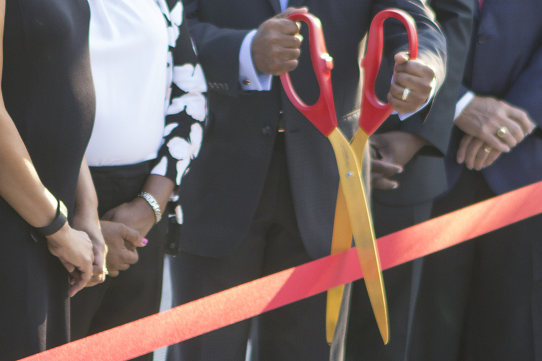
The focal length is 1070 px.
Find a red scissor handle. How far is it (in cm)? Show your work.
Position in the image: (373, 66)
Opposite edges: (365, 132), (394, 9)
Size in the image = √((394 − 365)² + (132 − 9)²) = 126 px
Actual size ≈ 24.0 cm
Depth = focal length × actual size / size in the image = 1070 × 24.0 / 126 = 203.8 cm
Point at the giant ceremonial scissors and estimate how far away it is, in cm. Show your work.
Position in the image: (352, 155)
Opposite edges: (373, 18), (385, 341)
Size in the image = √((385 − 373)² + (341 − 18)²) = 323 px
Actual size ≈ 60.1 cm
Depth = focal length × actual size / size in the image = 1070 × 60.1 / 323 = 199.1 cm
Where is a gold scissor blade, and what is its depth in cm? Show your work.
Position in the image: (361, 221)
Opposite edges: (338, 131), (385, 341)
Size in the image = √((385 − 338)² + (341 − 131)²) = 215 px
Actual size ≈ 39.4 cm
Depth = focal length × actual size / size in the image = 1070 × 39.4 / 215 = 196.1 cm
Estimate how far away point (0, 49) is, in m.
1.703
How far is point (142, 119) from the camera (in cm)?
205.8
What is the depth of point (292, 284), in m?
2.039
